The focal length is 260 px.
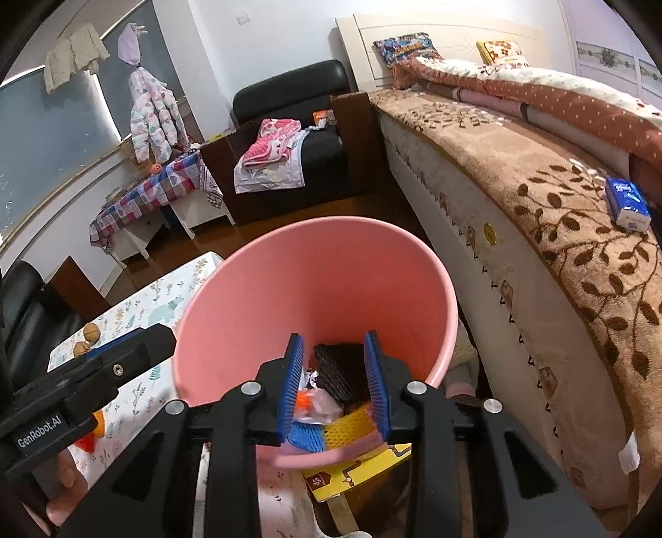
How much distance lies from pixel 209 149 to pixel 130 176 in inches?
44.04

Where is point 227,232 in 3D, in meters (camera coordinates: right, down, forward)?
(-0.645, -0.228, 1.498)

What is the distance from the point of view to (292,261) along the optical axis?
276mm

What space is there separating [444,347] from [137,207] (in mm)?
1882

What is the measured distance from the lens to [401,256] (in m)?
0.22

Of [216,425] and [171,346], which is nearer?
[216,425]

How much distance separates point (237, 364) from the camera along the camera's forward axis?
23.4 cm

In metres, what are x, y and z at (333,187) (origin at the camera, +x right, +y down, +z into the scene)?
(0.015, -0.422, 1.288)

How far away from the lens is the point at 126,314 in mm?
299

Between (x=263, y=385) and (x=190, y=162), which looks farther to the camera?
(x=190, y=162)

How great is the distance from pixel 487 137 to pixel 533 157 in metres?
0.13

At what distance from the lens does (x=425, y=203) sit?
2.459ft

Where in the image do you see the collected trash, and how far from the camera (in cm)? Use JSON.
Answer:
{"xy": [332, 399], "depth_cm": 28.5}

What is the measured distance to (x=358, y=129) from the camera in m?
1.09

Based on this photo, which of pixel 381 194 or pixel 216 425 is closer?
pixel 216 425

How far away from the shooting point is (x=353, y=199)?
1.32 meters

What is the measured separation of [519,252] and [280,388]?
1.147ft

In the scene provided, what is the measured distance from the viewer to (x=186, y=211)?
1.46 metres
